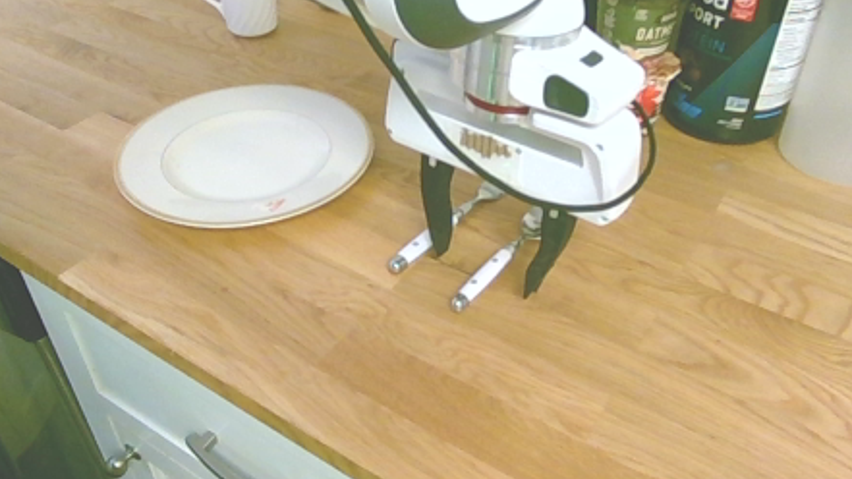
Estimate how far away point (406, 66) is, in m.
0.561
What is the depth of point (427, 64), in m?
0.550
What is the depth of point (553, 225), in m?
0.549
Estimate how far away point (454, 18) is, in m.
0.390
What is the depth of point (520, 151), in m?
0.529
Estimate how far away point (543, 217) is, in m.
0.551
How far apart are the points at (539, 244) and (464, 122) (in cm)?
10.7
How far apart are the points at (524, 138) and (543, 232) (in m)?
0.077
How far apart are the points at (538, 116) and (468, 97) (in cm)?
5.7
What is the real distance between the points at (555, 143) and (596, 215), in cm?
5.6
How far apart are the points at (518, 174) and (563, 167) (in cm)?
3.8
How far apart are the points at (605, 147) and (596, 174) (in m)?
0.026
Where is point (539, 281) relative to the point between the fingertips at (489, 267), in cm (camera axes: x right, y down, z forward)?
3.5, 0.8, -4.1
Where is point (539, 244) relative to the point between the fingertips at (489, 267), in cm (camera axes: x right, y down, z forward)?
3.1, -2.2, -6.0
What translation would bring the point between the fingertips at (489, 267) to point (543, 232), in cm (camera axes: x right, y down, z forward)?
3.3, -3.0, -6.7
